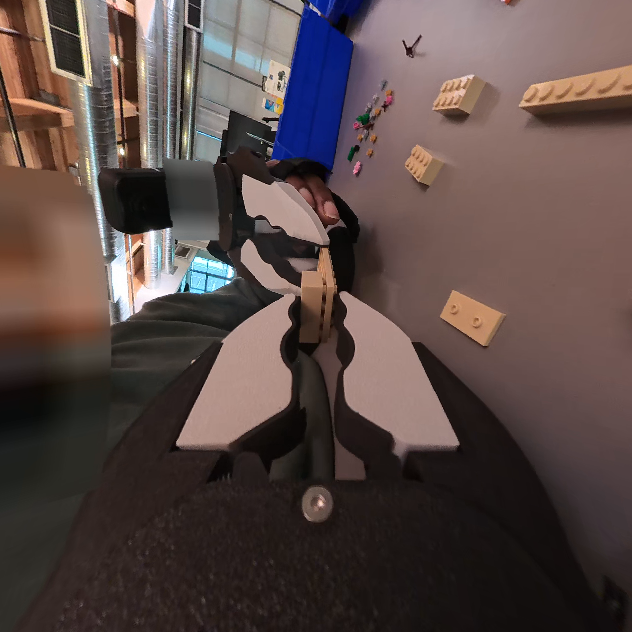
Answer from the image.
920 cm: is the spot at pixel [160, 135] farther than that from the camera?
No

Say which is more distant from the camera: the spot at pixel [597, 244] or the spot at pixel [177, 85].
The spot at pixel [177, 85]

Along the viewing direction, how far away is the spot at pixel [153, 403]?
7.3 cm

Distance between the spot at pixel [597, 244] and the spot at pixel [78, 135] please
440.7 cm

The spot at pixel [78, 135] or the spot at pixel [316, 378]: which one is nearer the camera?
The spot at pixel [316, 378]

